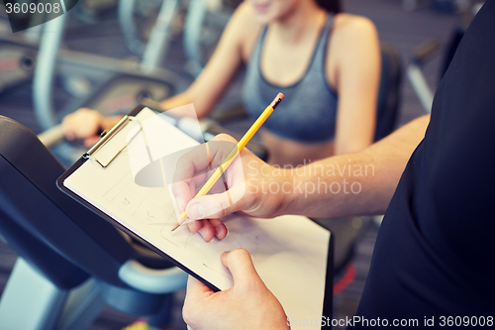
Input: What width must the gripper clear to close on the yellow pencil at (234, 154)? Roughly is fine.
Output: 6 mm
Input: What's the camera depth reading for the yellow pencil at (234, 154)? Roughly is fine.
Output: 456 mm
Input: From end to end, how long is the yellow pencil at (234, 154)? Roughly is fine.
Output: 186 mm
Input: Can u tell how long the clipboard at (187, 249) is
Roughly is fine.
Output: 294 mm
